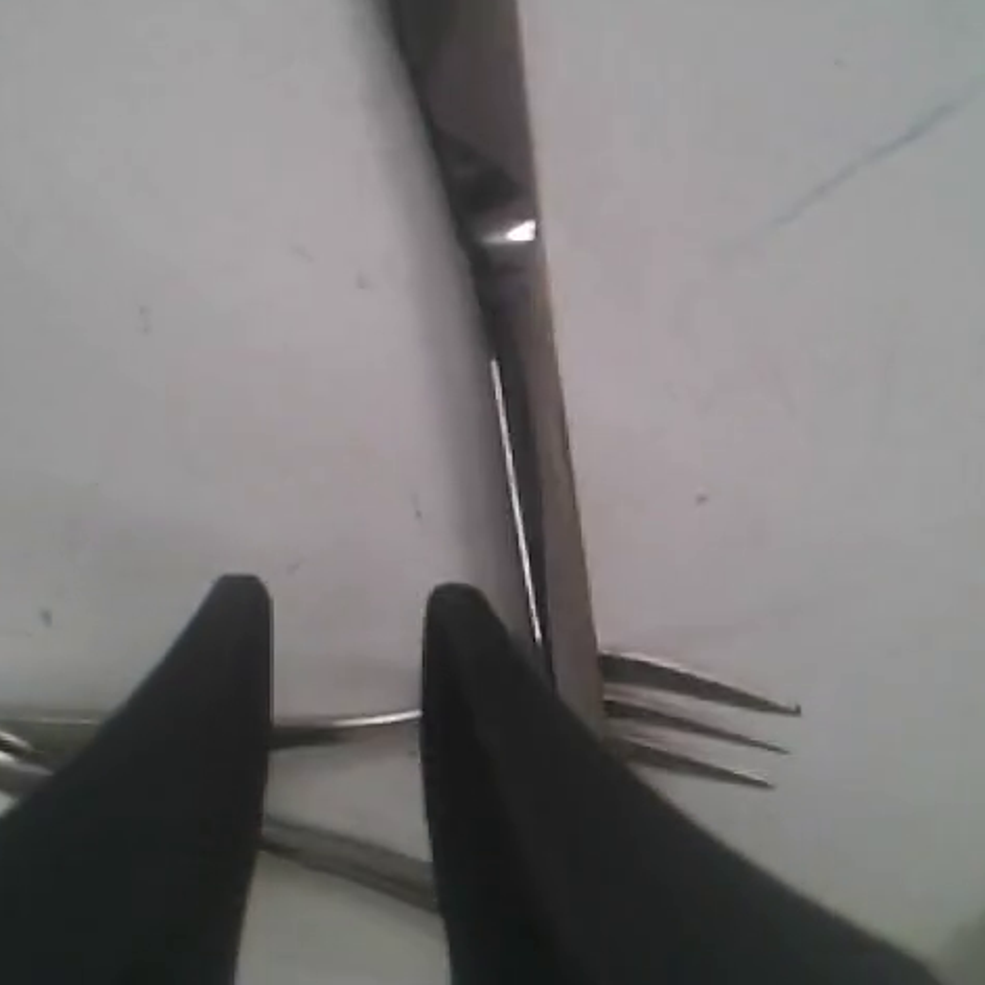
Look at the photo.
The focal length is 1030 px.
Is the fork at (666, 676) less than 0.2 m from where the fingers end?
A. No
B. Yes
Answer: B
How far does the TCP still need to travel forward to reach the level of the steel knife at (505, 256)?
A. 0.024 m
B. 0.041 m
C. 0.014 m
Answer: B
The steel knife at (505, 256) — how much sideways and how much up or down to line up?
A. left 0.021 m and down 0.046 m
B. right 0.021 m and down 0.046 m
C. left 0.021 m and up 0.046 m
D. right 0.021 m and up 0.046 m
Answer: D
